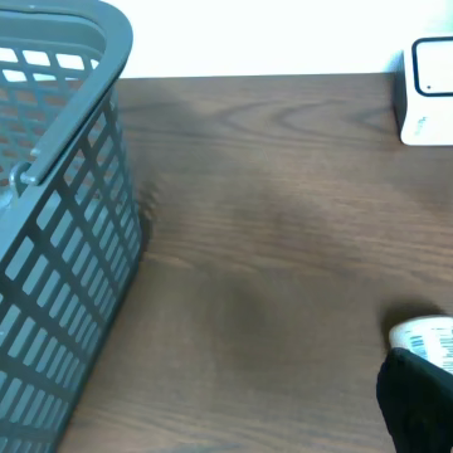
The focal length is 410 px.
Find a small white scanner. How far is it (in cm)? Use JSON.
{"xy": [439, 87], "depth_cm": 49.2}
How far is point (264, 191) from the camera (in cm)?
53.1
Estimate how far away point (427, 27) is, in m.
0.550
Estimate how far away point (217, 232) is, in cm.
51.1
